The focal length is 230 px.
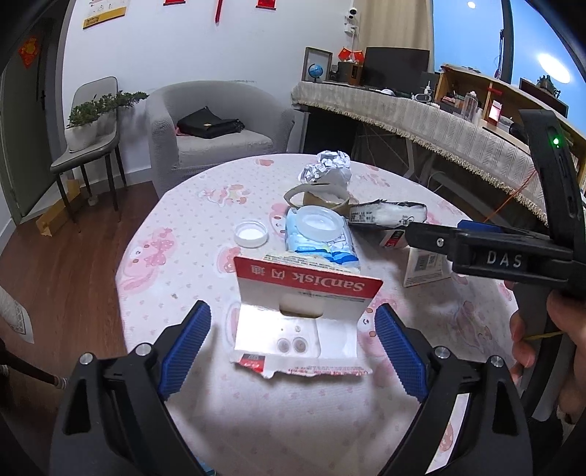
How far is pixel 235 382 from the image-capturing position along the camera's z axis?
4.10 inches

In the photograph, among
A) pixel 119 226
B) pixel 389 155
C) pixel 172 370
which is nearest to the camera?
pixel 172 370

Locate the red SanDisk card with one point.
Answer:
(306, 307)

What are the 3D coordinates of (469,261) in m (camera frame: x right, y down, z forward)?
(0.088, 0.009, 0.085)

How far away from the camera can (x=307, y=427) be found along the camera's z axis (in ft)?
0.288

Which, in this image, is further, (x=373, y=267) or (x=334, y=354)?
(x=373, y=267)

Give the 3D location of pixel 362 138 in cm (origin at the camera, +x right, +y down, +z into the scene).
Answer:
(56.2, -81.3, 157.3)

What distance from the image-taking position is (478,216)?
81.1 cm

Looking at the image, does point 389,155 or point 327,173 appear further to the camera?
point 389,155

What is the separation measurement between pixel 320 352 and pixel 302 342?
1.3cm

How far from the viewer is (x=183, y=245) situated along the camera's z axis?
0.182m

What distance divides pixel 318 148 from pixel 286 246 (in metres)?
1.539

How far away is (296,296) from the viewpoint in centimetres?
12.2

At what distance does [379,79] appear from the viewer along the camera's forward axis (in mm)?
1231

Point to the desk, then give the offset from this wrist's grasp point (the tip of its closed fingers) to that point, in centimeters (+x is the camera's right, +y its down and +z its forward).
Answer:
[182,234], offset (-10.0, -4.2, 6.2)

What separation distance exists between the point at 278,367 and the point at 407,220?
0.142 metres

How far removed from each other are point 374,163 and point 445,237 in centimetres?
162.0

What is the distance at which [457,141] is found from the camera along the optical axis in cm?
61.7

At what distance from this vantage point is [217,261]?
0.172 metres
